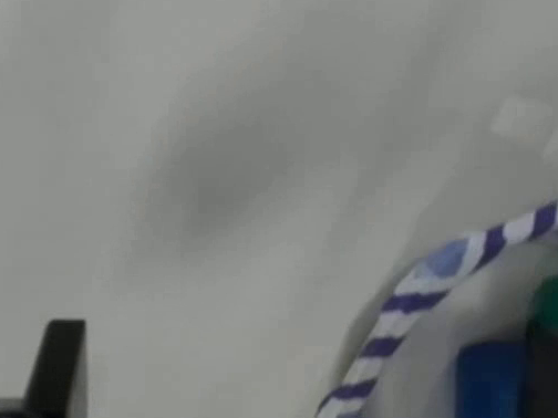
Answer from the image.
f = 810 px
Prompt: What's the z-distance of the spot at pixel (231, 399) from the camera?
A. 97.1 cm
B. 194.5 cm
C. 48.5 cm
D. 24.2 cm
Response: D. 24.2 cm

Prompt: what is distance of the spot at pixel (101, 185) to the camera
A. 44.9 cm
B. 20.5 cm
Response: B. 20.5 cm

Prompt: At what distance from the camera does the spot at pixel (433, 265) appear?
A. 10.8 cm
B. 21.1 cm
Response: B. 21.1 cm

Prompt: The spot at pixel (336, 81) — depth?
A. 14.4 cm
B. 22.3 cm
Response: B. 22.3 cm

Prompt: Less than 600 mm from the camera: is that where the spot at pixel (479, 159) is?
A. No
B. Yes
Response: B. Yes

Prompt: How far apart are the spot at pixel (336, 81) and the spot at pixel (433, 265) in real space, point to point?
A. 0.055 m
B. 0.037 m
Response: A. 0.055 m

